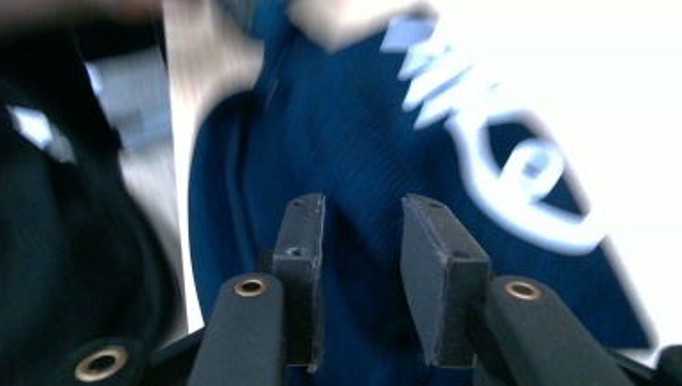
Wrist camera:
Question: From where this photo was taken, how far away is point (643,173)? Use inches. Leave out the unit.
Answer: 7.7

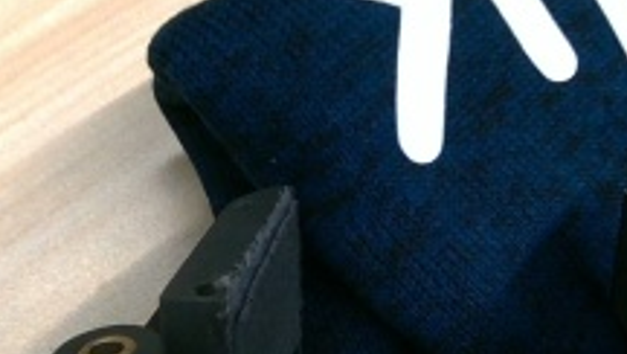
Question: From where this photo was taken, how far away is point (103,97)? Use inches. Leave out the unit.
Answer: 5.6

